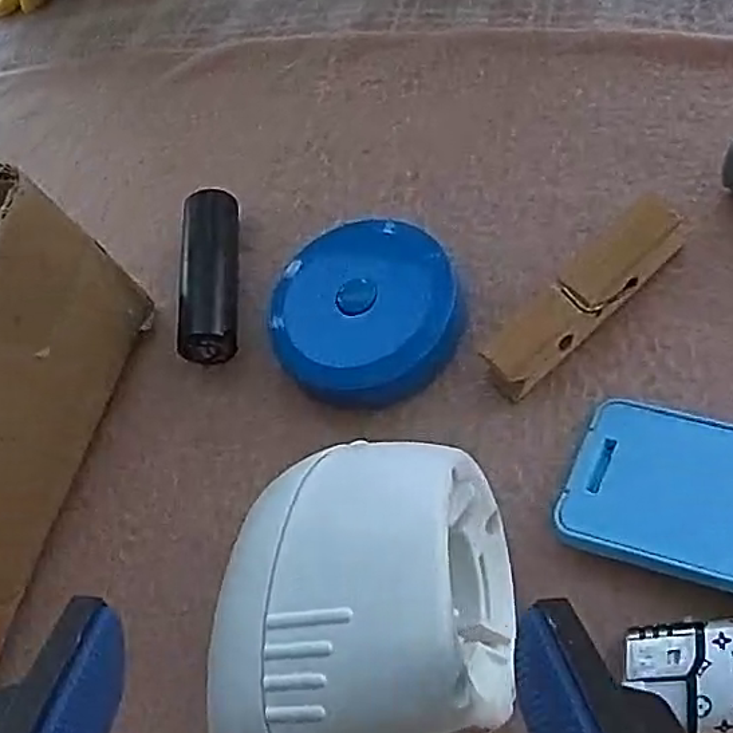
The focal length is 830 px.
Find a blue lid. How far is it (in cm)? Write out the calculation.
Position in the image: (367, 312)
Edges: (277, 358), (455, 270)
Apparent size = sqrt((455 - 277)^2 + (358 - 270)^2) = 199 px
Actual size ≈ 4.9 cm
Depth = focal length * actual size / apparent size = 830 * 4.9 / 199 = 20.4 cm
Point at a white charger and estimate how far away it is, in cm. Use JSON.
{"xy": [361, 645], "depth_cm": 12.7}
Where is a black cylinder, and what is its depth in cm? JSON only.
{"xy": [212, 209], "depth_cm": 23.8}
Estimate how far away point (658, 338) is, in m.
0.18
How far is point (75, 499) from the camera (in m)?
0.23
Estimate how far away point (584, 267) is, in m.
0.18
